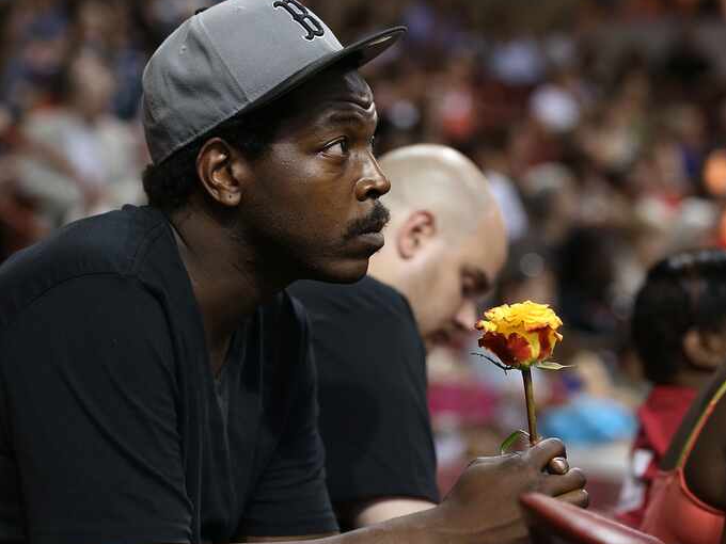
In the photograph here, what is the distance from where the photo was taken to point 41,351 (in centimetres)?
371

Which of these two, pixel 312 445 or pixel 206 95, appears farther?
pixel 312 445

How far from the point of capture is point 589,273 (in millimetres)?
18191

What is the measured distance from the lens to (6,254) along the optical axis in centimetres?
1271

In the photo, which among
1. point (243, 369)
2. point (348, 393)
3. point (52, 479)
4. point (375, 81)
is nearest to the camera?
point (52, 479)

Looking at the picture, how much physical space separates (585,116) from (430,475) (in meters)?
20.4

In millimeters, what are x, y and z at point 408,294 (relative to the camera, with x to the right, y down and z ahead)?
(101, 51, 6223)

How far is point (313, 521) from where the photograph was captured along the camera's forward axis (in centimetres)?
490

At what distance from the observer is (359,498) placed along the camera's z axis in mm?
5403

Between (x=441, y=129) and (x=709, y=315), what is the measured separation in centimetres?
1515

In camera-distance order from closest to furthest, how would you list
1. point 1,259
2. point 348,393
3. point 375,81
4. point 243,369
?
point 243,369 < point 348,393 < point 1,259 < point 375,81

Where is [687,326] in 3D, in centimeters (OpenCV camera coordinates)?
(74, 13, 639)

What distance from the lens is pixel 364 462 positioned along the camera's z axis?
538 cm

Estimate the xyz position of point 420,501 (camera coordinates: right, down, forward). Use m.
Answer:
(0.11, 0.44, 5.38)

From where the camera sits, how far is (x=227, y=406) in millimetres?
4426

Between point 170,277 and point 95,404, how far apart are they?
1.20 ft

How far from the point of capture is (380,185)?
13.7 ft

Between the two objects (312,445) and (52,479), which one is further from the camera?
(312,445)

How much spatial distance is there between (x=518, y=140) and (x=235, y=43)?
1809 centimetres

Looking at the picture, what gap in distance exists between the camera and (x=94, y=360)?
12.2 ft

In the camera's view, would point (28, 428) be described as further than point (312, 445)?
No

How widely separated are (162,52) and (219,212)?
10.0 inches

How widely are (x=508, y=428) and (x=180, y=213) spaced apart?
7.55 m
